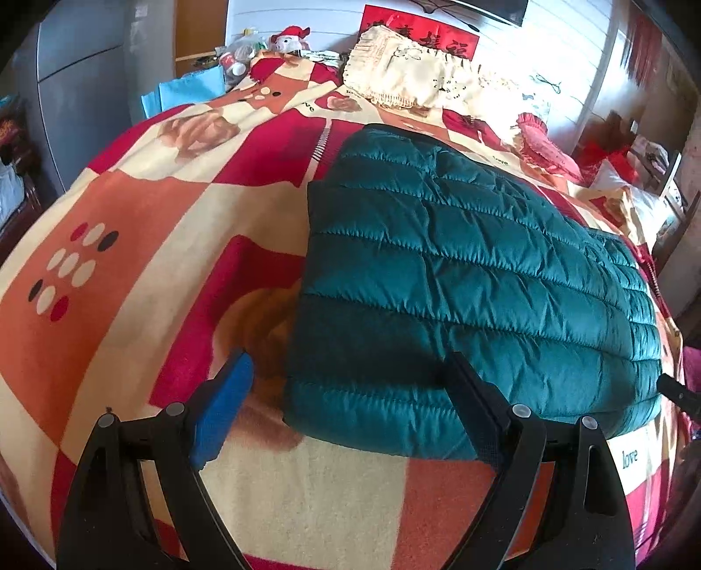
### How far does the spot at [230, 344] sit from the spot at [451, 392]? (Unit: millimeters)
152

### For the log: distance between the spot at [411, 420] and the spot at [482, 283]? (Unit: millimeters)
83

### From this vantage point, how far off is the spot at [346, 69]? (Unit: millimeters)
701

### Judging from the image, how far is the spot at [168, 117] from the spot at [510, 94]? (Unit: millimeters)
1256

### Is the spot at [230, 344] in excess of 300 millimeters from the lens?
No

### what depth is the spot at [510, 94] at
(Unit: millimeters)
788

